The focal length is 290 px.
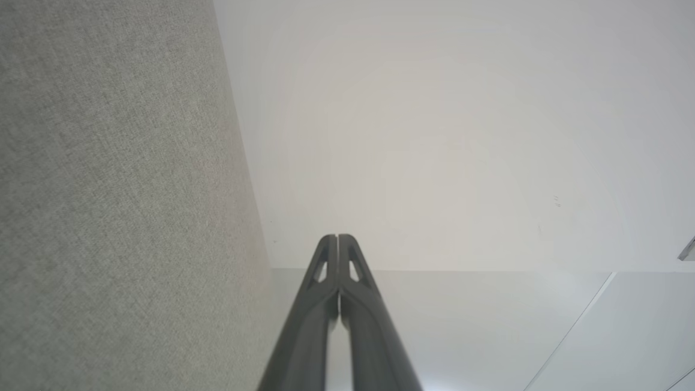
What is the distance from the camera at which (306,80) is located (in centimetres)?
55.6

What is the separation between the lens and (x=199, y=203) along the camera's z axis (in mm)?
258

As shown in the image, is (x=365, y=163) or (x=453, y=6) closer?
(x=453, y=6)

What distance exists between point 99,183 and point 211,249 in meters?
0.14

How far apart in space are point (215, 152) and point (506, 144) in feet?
1.72

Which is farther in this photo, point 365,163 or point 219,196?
point 365,163

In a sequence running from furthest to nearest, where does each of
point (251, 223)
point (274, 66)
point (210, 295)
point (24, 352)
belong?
point (274, 66) → point (251, 223) → point (210, 295) → point (24, 352)

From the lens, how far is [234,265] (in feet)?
1.11

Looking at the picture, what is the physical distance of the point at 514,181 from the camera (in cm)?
60.7

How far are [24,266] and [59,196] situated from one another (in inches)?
1.33

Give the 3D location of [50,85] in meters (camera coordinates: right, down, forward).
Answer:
(-0.134, -0.050, 0.126)

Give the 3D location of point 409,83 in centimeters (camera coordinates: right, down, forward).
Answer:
(11.4, -20.6, 55.5)

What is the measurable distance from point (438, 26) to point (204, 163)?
0.45 meters

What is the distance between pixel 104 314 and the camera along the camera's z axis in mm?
150

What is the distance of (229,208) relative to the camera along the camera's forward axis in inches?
13.07

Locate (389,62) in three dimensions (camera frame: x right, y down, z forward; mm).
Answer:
(75, -237, 538)

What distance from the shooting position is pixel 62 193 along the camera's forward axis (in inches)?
5.12

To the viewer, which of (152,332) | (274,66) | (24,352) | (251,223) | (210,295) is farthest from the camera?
(274,66)

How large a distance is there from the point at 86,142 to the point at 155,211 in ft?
0.21

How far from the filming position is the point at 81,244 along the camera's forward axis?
0.453ft

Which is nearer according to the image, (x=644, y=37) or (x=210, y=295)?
(x=210, y=295)

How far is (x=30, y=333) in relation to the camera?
4.42 inches

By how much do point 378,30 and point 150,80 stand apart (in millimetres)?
421
